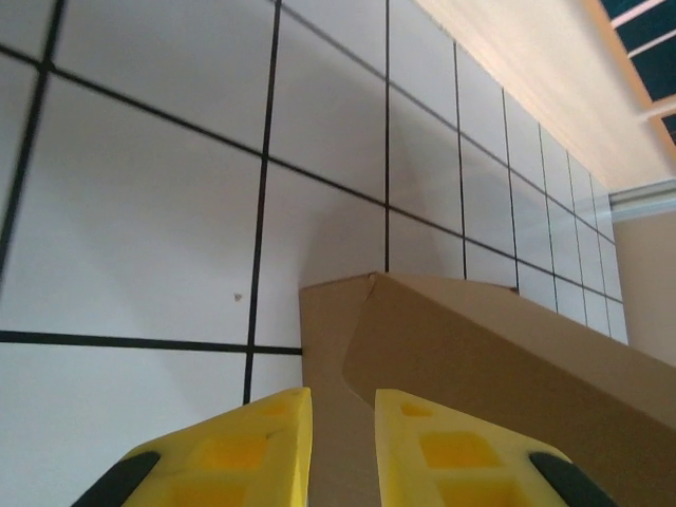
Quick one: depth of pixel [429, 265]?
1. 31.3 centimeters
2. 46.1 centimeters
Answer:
1
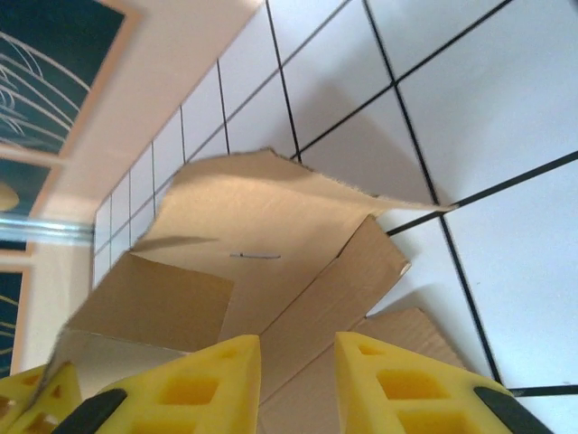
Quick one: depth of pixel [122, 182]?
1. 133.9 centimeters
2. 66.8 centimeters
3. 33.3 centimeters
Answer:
2
